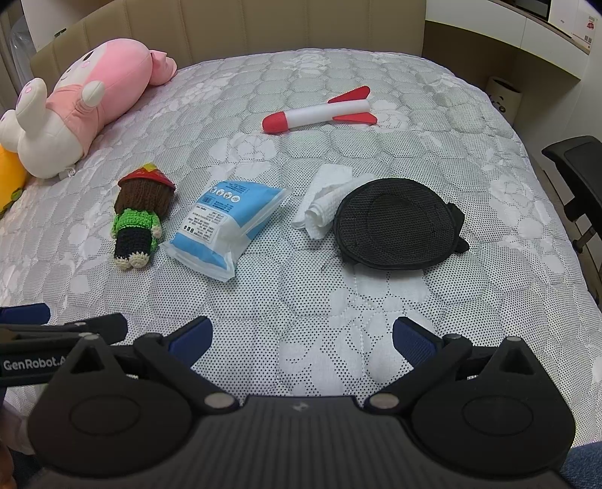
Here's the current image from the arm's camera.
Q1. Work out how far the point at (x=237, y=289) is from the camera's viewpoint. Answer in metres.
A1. Approx. 0.272 metres

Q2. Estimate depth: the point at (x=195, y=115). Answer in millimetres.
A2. Approx. 476 millimetres

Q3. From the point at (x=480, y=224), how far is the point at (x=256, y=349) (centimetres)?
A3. Approx. 29.1 centimetres

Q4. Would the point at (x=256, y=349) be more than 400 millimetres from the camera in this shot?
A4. No

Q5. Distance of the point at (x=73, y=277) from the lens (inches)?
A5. Approx. 11.4 inches

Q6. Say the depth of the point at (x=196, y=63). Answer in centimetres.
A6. Approx. 69.2 centimetres

